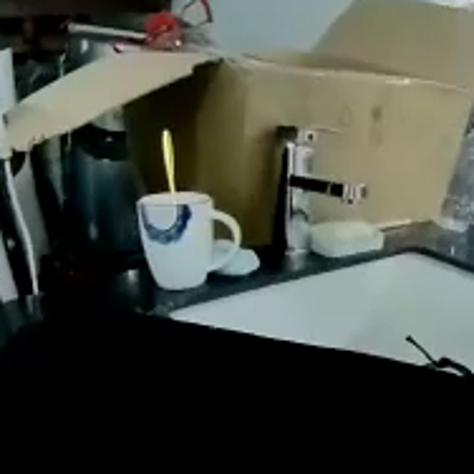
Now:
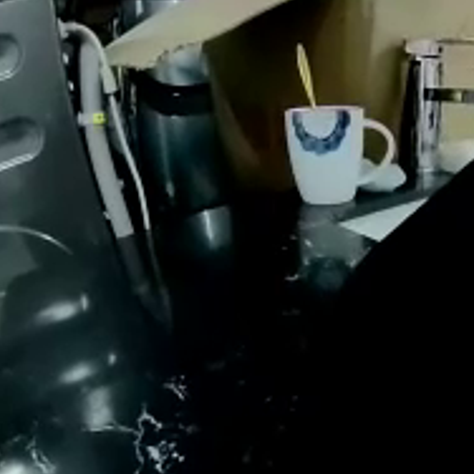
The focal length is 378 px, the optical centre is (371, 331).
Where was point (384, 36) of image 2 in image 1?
[258, 122]
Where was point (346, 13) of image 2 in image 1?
[222, 98]
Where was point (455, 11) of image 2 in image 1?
[338, 96]
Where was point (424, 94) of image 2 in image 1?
[292, 181]
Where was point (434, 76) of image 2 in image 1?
[302, 164]
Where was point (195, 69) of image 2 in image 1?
[129, 116]
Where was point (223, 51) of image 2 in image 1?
[133, 115]
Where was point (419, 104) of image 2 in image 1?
[288, 190]
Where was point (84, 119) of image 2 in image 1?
out of view
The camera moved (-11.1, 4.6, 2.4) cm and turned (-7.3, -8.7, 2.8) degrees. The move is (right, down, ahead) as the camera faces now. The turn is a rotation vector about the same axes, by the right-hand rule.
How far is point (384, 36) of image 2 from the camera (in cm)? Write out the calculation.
Same point in image 1: (258, 122)
Lens distortion: too large to triangulate
Estimated depth: about 40.0 cm
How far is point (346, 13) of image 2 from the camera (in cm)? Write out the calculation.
Same point in image 1: (222, 98)
Lens distortion: too large to triangulate
Estimated depth: about 38.2 cm
